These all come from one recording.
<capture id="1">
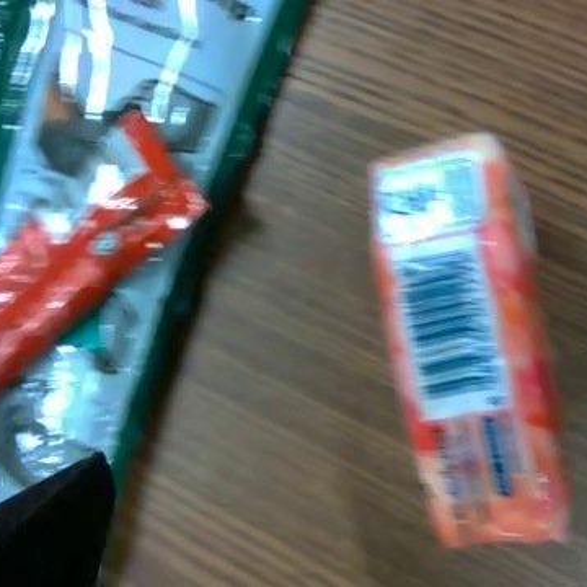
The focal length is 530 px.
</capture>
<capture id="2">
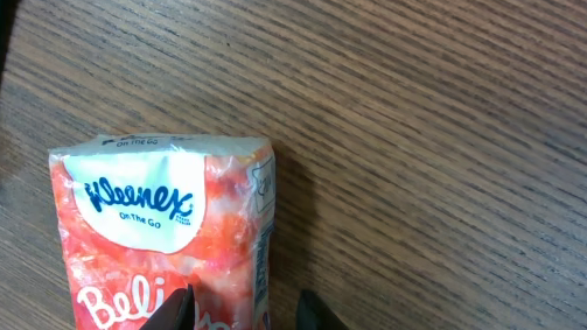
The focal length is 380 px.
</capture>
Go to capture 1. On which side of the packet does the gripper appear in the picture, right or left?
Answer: Left.
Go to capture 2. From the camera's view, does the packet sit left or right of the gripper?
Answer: Left.
